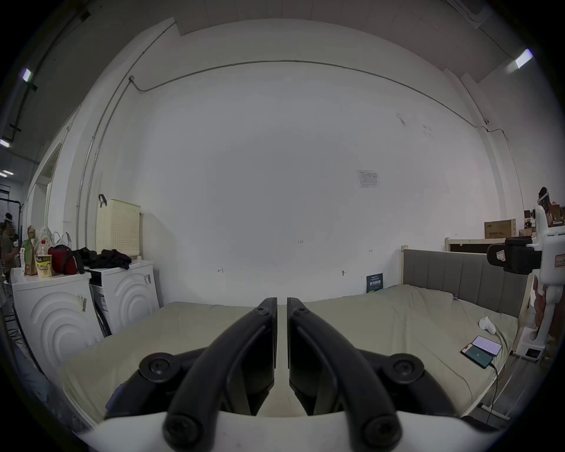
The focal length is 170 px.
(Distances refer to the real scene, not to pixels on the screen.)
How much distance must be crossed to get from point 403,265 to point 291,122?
1689mm

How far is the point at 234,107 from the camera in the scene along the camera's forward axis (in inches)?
54.46

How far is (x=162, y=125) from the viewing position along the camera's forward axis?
4.385 feet

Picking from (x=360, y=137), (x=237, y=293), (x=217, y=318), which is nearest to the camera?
(x=217, y=318)

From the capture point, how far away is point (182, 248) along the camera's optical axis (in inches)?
49.72

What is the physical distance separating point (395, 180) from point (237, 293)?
1.801 m

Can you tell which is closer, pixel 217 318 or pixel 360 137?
pixel 217 318

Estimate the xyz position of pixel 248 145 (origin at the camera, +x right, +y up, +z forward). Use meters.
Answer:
(-0.298, 0.714, 1.349)

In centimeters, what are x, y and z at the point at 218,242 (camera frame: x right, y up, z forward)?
(-51.5, -13.0, 127.9)

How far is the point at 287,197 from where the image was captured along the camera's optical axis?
132.7cm

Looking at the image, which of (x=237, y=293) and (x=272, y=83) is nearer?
(x=237, y=293)

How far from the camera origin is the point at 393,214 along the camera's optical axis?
4.452ft

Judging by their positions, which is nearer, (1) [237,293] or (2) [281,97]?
(1) [237,293]

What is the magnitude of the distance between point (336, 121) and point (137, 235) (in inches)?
86.91

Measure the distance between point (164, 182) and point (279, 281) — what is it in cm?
138.7

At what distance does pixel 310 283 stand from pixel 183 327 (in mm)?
964

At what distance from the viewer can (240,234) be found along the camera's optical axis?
1.290m

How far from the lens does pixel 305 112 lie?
1.411 m

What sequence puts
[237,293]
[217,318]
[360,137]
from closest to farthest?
[217,318]
[237,293]
[360,137]

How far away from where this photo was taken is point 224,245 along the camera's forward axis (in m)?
1.278

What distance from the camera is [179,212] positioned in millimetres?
1282

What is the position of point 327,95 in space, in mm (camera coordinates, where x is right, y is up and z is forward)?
(497, 1473, 1454)

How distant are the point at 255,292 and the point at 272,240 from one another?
444mm
